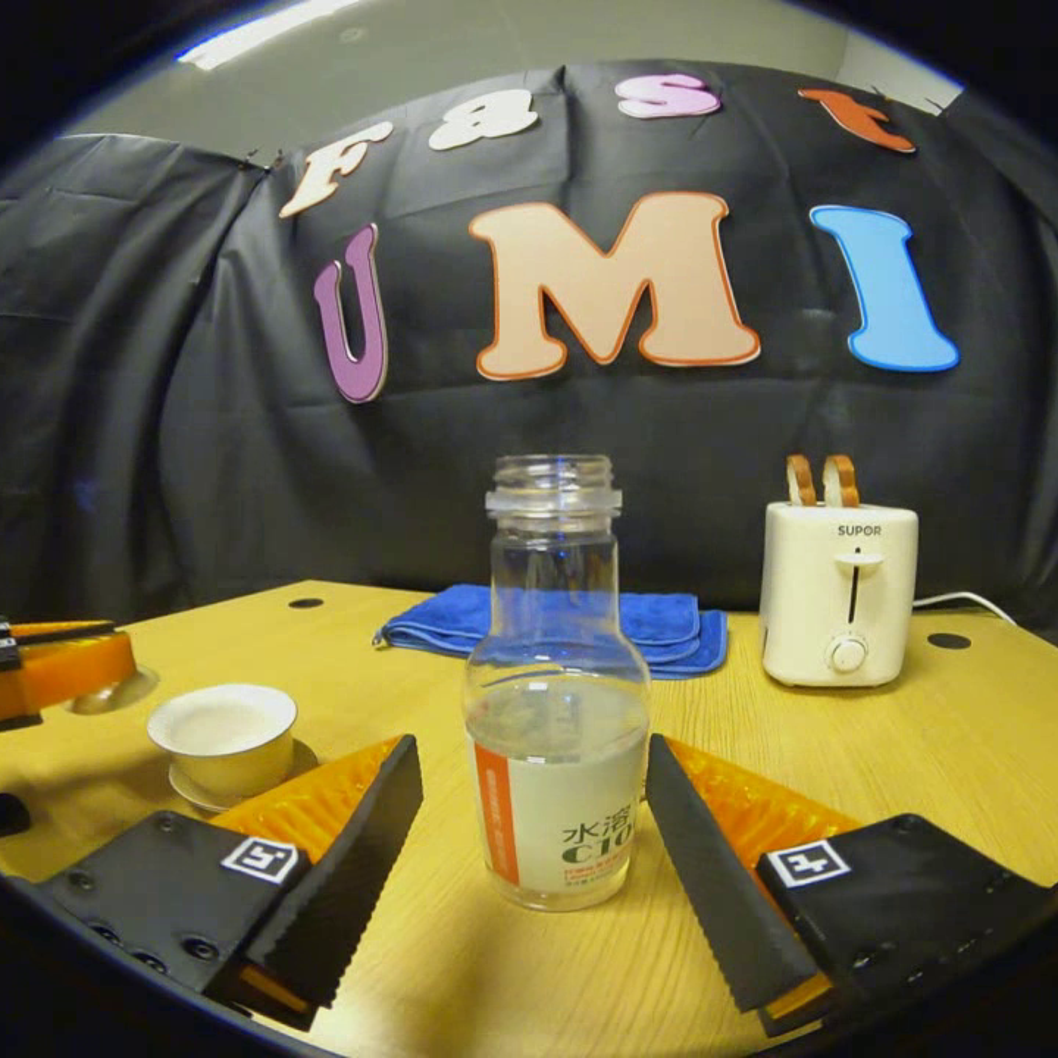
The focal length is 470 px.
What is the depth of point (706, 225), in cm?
47.3
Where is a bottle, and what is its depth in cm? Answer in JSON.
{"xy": [556, 717], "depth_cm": 11.7}
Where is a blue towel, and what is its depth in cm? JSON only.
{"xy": [681, 637], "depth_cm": 43.4}
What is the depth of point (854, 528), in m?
0.301
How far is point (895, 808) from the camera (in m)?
0.164
